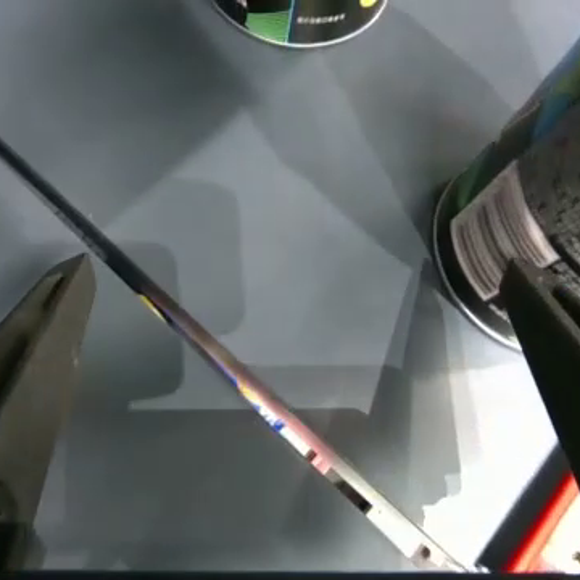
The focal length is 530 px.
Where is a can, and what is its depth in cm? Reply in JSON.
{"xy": [289, 23], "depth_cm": 17.5}
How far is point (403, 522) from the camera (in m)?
0.139
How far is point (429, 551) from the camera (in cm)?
13.8
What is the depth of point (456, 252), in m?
0.150
